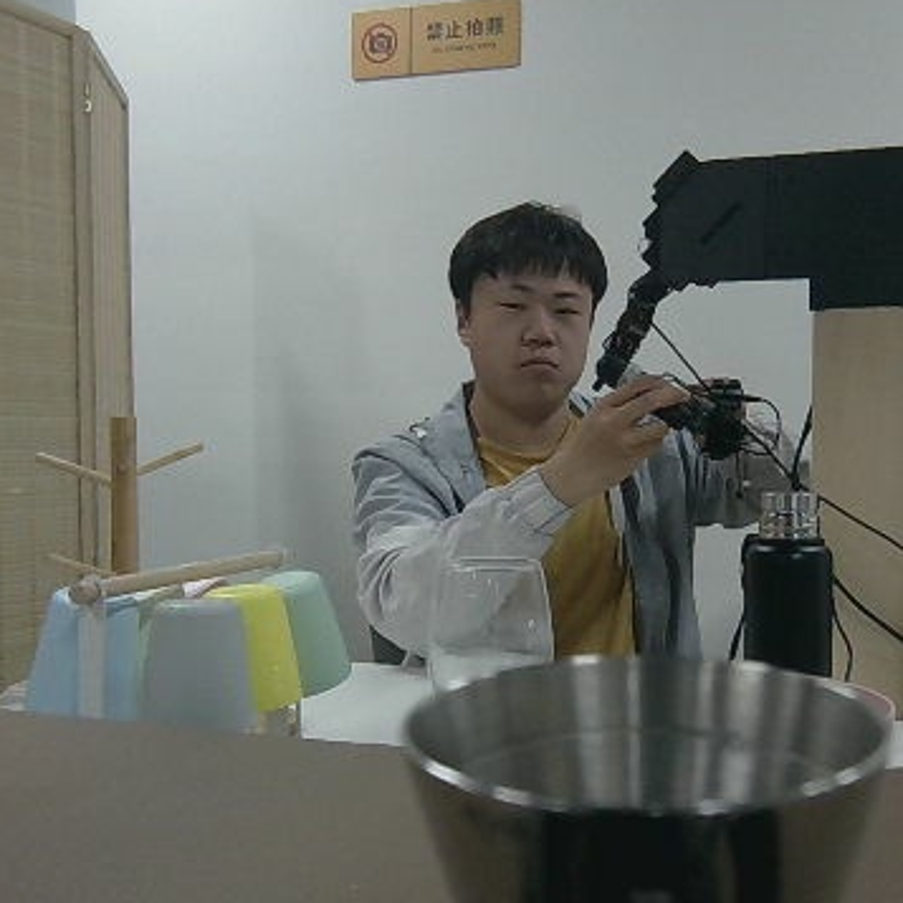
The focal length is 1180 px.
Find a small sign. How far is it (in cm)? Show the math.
Position in the image: (459, 36)
Edge pixels: (352, 46), (519, 31)
Span in pixels = sqrt((519 - 352)^2 + (46 - 31)^2) = 168 px
True span ≈ 38.6 cm
Depth = focal length * true span / span in pixels = 1180 * 38.6 / 168 = 271.1 cm
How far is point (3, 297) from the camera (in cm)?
179.9
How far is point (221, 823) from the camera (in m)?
0.506
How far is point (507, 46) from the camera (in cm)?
255.6
